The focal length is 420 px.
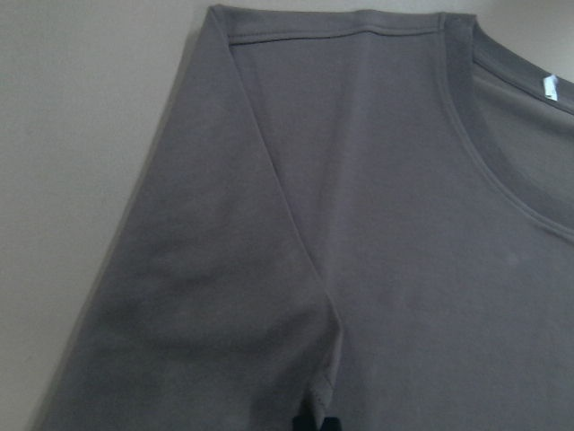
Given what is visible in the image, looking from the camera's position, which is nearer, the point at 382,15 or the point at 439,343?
the point at 439,343

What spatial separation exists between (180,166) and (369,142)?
9.8 centimetres

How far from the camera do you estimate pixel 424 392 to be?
20.1cm

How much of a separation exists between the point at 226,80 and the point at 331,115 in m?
0.056

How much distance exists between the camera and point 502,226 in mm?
232

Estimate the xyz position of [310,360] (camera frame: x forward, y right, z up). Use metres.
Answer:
(0.184, 0.010, -0.063)

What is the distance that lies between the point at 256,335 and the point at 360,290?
0.055m

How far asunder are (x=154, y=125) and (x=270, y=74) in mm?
63

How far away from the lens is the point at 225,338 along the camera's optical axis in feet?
0.589

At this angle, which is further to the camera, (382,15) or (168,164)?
(382,15)

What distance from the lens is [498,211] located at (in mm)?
234

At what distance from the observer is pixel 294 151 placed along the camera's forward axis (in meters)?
0.207

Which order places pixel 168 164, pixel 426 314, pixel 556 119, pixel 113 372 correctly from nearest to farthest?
1. pixel 113 372
2. pixel 168 164
3. pixel 426 314
4. pixel 556 119

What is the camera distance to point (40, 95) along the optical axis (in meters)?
0.179

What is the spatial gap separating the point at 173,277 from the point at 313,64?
130 mm

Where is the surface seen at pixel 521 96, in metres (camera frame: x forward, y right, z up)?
(0.255, 0.143, 0.074)

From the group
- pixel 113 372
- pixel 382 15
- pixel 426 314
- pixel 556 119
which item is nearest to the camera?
pixel 113 372

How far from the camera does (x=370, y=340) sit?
198mm

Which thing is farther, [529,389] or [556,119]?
[556,119]

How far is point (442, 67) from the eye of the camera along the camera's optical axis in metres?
0.242

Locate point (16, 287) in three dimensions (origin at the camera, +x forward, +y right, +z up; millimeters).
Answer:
(163, -106, -27)

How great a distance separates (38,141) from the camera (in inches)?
6.90

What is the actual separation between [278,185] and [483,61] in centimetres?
15.5
